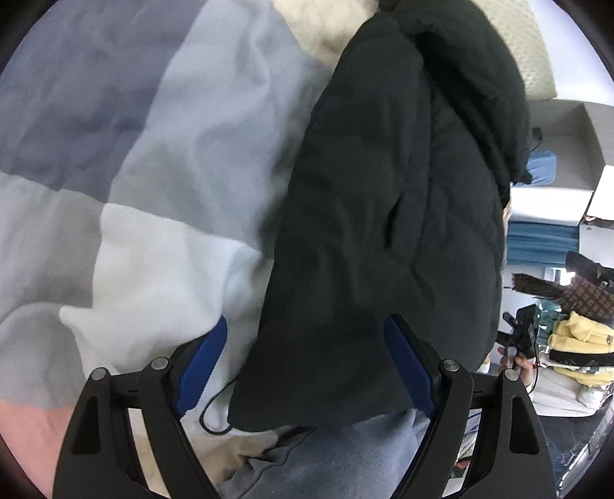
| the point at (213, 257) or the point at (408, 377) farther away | the point at (213, 257) |
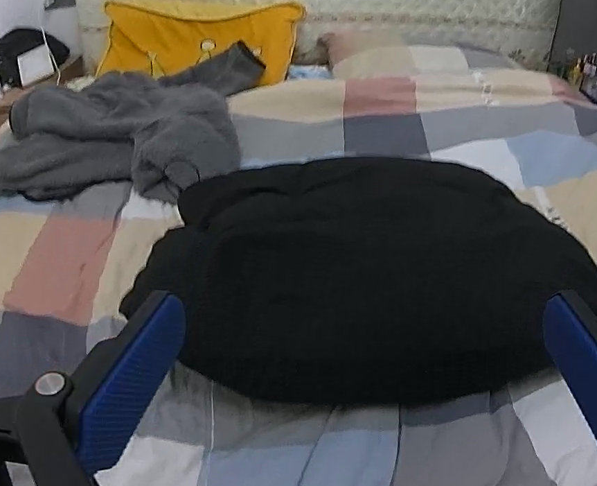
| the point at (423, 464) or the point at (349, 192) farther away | the point at (349, 192) |
